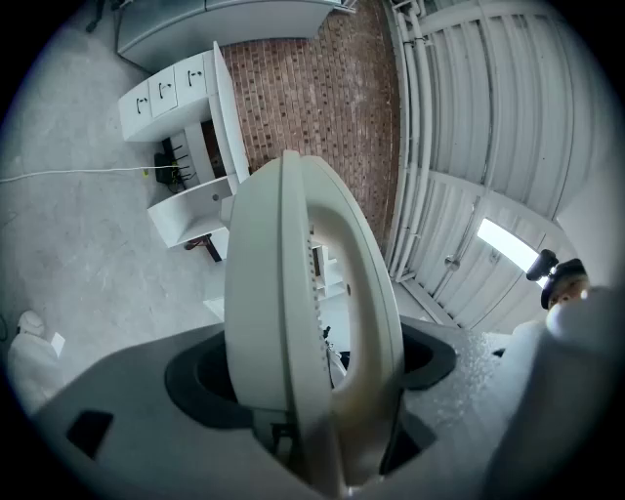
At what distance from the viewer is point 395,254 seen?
2.203 metres

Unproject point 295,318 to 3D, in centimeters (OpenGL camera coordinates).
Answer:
(-0.9, -3.3, -6.4)

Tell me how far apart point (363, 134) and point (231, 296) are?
6.042 feet

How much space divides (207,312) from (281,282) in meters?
1.541

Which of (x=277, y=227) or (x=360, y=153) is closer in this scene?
(x=277, y=227)

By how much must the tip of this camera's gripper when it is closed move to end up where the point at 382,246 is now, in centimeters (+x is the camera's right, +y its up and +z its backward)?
(115.0, 7.3, -225.9)

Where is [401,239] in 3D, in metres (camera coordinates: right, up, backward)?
(1.281, 0.117, -1.965)

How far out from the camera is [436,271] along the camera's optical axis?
6.160ft

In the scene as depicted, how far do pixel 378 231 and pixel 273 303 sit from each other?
232.5 centimetres

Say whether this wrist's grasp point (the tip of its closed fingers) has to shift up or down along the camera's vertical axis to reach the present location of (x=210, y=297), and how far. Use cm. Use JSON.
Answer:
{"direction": "down", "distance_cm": 40.0}

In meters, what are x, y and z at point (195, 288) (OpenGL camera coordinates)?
(-1.036, -0.359, -1.068)

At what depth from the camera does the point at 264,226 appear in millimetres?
81

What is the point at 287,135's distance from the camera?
1.150m

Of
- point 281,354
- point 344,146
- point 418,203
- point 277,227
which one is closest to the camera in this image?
point 281,354

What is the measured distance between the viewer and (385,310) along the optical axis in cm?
7.1

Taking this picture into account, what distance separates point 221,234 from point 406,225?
232.3 centimetres

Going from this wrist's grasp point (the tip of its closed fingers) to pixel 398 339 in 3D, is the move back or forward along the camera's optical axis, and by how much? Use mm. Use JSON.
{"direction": "back", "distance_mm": 44}

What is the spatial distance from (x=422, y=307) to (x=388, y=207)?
1.736m

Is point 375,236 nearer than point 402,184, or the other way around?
point 402,184

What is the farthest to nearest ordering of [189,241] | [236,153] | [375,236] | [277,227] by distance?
1. [375,236]
2. [189,241]
3. [236,153]
4. [277,227]

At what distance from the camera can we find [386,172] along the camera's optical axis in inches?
64.17

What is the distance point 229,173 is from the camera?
29.63 inches

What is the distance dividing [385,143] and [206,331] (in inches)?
80.80

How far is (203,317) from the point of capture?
1.043 m

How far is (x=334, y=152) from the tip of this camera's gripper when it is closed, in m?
1.628

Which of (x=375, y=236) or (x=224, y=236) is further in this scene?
(x=375, y=236)

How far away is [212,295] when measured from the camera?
1.161 meters
